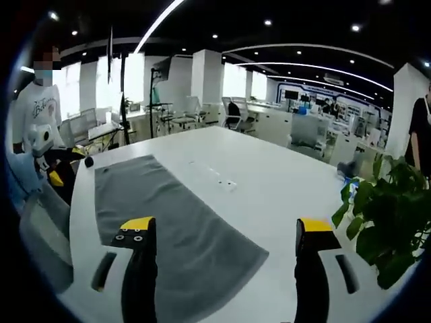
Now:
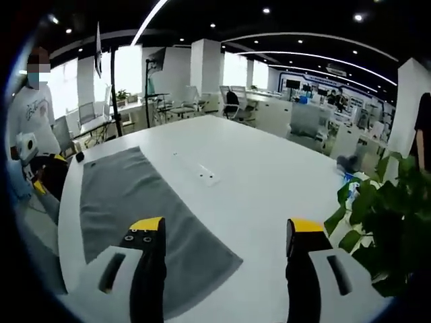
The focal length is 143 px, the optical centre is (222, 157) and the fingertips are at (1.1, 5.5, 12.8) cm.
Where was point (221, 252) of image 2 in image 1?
[249, 248]
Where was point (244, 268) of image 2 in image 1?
[270, 261]
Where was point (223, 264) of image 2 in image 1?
[252, 258]
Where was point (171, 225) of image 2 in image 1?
[199, 226]
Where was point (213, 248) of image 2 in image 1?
[242, 245]
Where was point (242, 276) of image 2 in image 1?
[270, 266]
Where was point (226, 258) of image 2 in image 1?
[254, 253]
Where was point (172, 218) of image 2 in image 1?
[197, 220]
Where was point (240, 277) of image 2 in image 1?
[268, 267]
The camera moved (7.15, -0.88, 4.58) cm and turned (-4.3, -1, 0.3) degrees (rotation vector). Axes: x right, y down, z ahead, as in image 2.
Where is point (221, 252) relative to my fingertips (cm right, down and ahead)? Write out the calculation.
In image 1: (249, 248)
Lens distortion: too large to triangulate
Estimated depth: about 25.1 cm
Right of the camera: about -0.2 cm
Down from the camera: about 20.2 cm
From the fingertips = (right, down, depth) - fingertips = (-0.2, 20.2, 25.1) - (1.1, 5.5, 12.8) = (-1.3, 14.7, 12.3) cm
If I closed now, would that point be between the fingertips? no
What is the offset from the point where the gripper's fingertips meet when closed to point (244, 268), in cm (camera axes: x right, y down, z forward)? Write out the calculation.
In image 1: (270, 261)
Lens distortion: too large to triangulate
Estimated depth: about 21.7 cm
Right of the camera: about 4.5 cm
Down from the camera: about 22.4 cm
From the fingertips = (right, down, depth) - fingertips = (4.5, 22.4, 21.7) - (1.1, 5.5, 12.8) = (3.4, 16.9, 8.9) cm
If I closed now, would that point be between the fingertips? no
